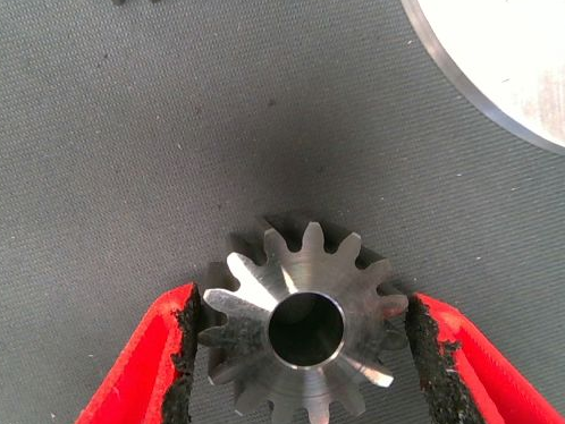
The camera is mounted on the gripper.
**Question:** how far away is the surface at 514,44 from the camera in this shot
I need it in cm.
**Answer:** 10.6

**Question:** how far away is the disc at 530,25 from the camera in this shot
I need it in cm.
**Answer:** 10.6

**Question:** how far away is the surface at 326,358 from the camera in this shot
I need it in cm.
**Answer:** 8.6

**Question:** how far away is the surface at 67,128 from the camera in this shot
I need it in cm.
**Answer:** 10.0

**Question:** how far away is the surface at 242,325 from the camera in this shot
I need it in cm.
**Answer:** 8.6

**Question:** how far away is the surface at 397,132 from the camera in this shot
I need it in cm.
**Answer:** 11.1

